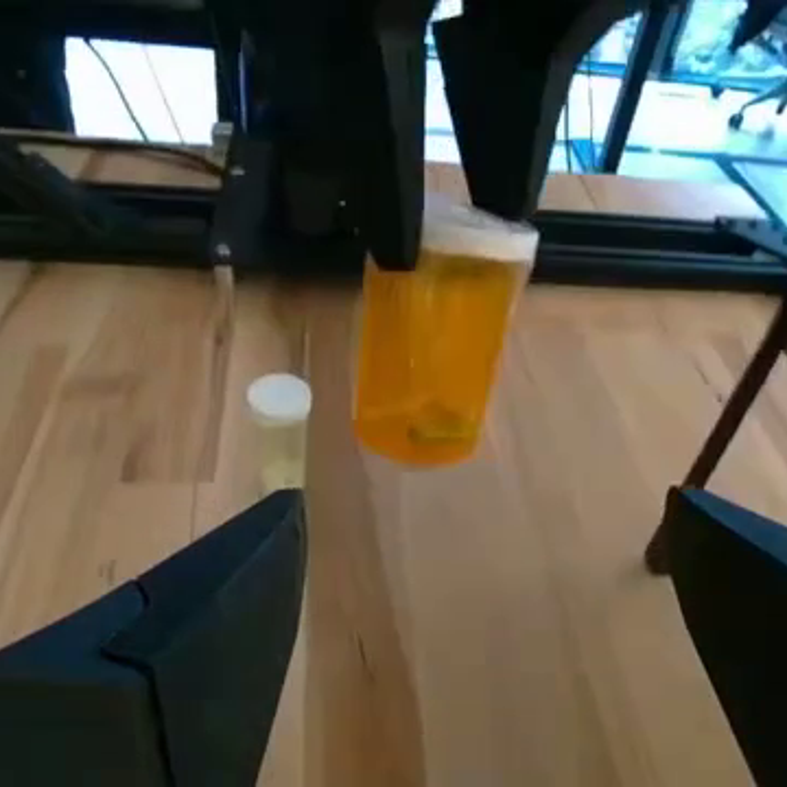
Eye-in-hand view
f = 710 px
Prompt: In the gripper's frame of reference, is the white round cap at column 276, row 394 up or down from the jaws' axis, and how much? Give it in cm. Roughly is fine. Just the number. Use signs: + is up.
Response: -5

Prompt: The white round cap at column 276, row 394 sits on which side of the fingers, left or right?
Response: left

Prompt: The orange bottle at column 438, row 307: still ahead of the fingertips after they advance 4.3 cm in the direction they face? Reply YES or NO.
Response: YES.

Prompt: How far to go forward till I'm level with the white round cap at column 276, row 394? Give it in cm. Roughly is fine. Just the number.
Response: 18

